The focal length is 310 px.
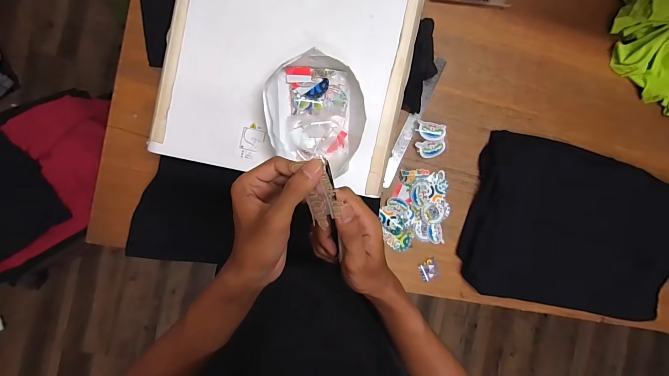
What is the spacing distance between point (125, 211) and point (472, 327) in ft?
5.393

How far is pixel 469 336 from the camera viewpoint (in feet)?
5.301

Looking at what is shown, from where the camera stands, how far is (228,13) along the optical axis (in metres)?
0.504

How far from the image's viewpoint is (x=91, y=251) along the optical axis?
138.5 centimetres

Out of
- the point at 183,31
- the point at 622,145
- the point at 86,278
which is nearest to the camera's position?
the point at 183,31

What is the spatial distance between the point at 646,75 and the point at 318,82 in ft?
2.708

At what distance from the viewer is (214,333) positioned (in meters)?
0.323

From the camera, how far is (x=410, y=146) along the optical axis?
71.8cm

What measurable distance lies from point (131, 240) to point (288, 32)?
51.8 centimetres

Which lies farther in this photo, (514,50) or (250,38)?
(514,50)

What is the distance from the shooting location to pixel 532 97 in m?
0.757

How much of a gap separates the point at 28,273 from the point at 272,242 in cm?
101.4

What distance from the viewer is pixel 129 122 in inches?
25.62

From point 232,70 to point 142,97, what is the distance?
28.0cm

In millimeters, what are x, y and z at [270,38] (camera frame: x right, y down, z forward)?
(-105, -246, 513)

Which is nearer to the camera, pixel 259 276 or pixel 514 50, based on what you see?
pixel 259 276

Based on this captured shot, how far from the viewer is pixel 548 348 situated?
168.5 centimetres

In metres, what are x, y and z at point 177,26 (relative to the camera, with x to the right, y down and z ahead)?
(-0.254, -0.262, 0.505)

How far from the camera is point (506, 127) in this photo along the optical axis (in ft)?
2.436

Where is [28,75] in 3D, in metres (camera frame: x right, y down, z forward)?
(-1.325, -0.488, 1.352)

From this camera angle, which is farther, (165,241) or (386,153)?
(165,241)

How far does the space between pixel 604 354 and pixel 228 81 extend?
2268 millimetres

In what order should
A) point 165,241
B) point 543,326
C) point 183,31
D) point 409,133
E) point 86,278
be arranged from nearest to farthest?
point 183,31 → point 165,241 → point 409,133 → point 86,278 → point 543,326
